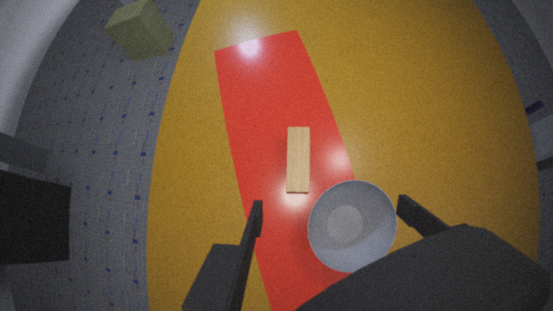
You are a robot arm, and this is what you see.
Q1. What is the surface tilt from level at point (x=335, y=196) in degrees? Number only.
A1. 56

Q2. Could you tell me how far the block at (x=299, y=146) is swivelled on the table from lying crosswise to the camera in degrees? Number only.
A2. 88

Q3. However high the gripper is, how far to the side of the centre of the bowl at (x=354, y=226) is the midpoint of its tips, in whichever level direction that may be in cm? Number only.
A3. 7.3

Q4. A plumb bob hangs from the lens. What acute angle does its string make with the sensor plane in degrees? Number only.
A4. 76

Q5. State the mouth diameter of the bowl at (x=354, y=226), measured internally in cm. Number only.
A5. 14.2

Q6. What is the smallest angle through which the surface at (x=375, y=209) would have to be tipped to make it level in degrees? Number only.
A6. 55

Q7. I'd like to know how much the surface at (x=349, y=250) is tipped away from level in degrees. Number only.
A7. 51

